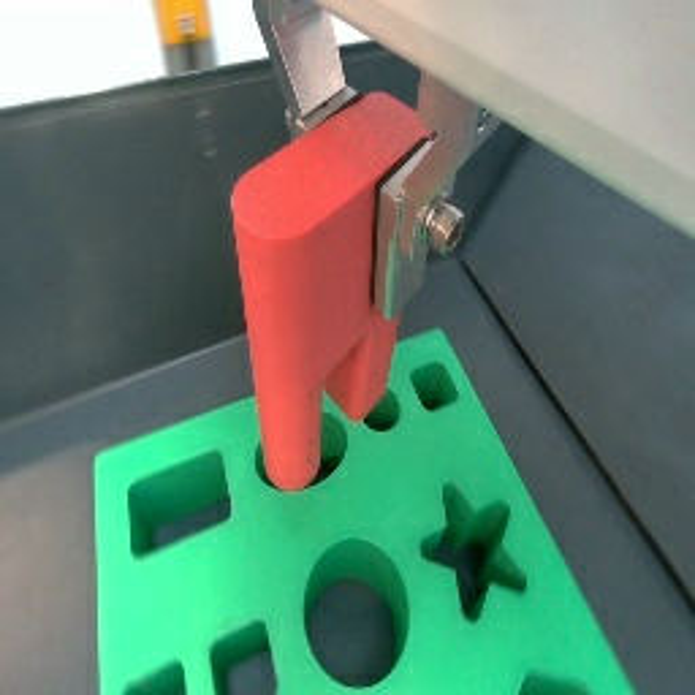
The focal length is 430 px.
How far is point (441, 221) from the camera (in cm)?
11.3
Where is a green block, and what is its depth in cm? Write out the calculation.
Position in the image: (422, 490)
Opposite edges: (96, 514), (538, 514)
Apparent size = 538 - 96 = 442 px
Actual size ≈ 24.4 cm
Distance from the camera = focal length · actual size / apparent size = 430 · 24.4 / 442 = 23.7 cm
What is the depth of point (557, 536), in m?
0.285
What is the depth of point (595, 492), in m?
0.303
